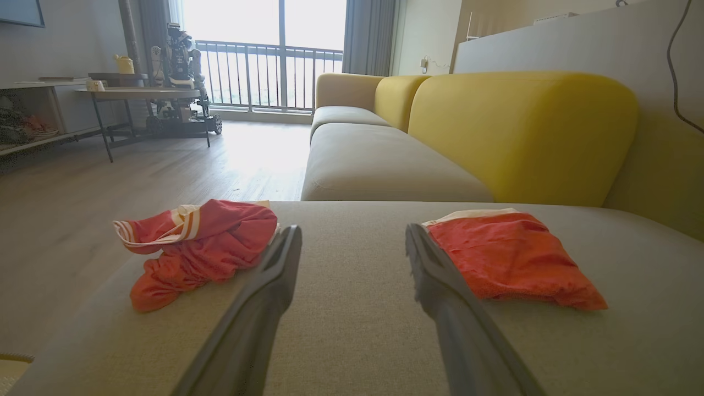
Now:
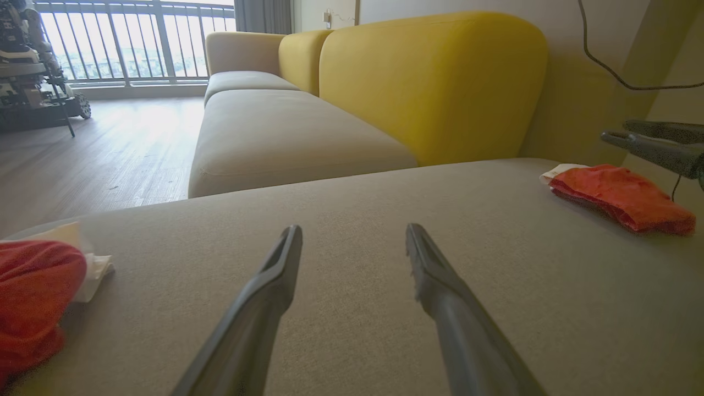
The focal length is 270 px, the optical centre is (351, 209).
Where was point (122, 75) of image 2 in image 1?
[247, 102]
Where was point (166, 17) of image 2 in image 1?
[288, 59]
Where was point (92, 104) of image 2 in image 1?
[223, 123]
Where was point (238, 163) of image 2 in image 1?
[343, 181]
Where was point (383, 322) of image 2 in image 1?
hidden
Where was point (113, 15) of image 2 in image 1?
[249, 55]
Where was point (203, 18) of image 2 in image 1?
[317, 60]
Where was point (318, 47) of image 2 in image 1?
[412, 90]
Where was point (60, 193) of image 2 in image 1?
[198, 188]
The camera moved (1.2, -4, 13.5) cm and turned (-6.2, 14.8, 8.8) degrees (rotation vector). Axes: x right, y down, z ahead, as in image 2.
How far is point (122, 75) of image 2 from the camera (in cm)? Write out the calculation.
Match in image 1: (247, 102)
Lens distortion: too large to triangulate
Depth ≈ 301.7 cm
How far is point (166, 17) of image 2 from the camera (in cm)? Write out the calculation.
Match in image 1: (288, 59)
Lens distortion: too large to triangulate
Depth ≈ 295.0 cm
